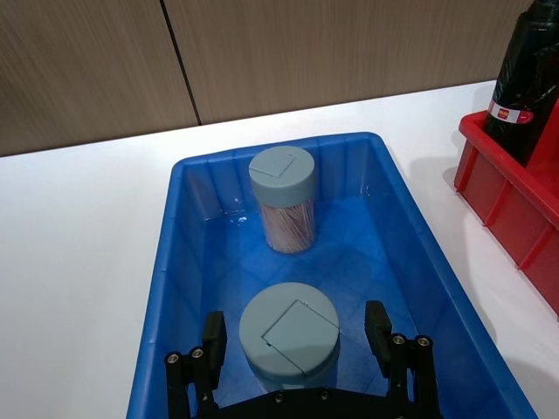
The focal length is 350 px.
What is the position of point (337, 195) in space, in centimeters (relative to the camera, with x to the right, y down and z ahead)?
(5.5, -1.0, 33.4)

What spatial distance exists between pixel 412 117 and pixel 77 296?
417mm

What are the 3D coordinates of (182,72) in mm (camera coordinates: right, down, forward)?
(-122, -165, 425)

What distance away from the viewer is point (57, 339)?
0.264 meters

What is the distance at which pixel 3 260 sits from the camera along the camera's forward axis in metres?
0.327

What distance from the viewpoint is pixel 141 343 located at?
177mm

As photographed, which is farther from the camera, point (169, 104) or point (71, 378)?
point (169, 104)

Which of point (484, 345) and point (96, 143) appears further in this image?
point (96, 143)

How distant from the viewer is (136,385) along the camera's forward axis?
161 millimetres

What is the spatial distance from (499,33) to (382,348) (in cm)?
46.8

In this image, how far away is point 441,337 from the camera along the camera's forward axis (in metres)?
0.200

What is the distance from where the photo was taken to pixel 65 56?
390mm

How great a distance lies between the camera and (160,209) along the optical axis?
1.181 feet

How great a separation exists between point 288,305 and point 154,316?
0.252 ft

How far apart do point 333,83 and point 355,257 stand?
26.8 centimetres

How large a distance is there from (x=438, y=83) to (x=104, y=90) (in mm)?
442

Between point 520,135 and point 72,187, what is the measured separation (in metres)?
0.452

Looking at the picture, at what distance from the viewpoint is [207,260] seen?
29.6cm

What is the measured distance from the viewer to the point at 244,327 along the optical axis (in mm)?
163

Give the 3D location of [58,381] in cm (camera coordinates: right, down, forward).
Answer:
(-15.8, 12.4, 24.2)

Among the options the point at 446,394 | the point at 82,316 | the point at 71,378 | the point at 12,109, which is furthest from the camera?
the point at 12,109

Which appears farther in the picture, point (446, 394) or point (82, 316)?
point (82, 316)

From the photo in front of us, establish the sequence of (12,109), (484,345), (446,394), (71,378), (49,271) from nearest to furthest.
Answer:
(484,345) < (446,394) < (71,378) < (49,271) < (12,109)
